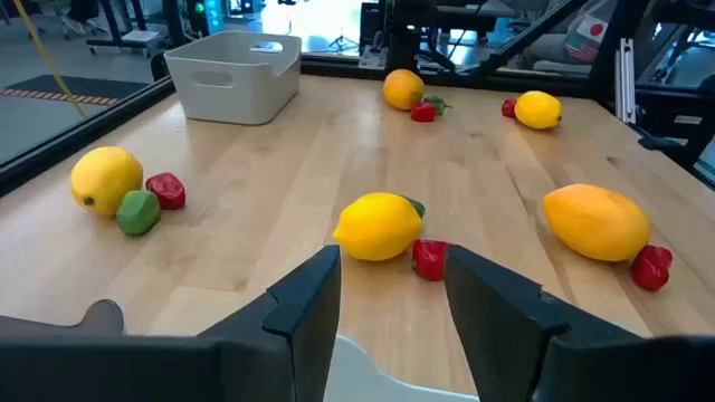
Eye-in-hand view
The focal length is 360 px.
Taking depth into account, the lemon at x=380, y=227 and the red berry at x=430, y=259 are 0.044 metres apart.
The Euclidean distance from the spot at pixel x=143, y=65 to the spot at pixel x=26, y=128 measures 1.688 metres.
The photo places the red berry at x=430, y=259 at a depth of 0.265 metres.
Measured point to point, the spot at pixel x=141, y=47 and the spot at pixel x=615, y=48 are 4.869 metres apart.
